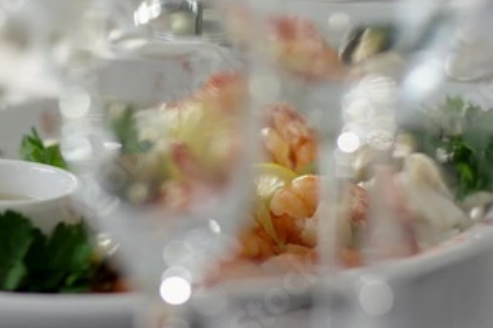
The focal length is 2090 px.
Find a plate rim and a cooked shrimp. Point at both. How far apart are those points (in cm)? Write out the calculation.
Plate rim: pixel (103, 302), depth ≈ 72.3 cm
Cooked shrimp: pixel (304, 222), depth ≈ 79.0 cm
Offset in the image plane ≈ 7.7 cm
Depth offset = 79.0 − 72.3 = 6.7 cm
Distance = √(offset in the image plane² + depth offset²) = √(7.7² + 6.7²) = 10.2 cm
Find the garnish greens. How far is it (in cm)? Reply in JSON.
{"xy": [14, 257], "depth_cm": 76.7}
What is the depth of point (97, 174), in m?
0.631
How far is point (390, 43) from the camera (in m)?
0.823
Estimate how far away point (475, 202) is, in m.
0.847
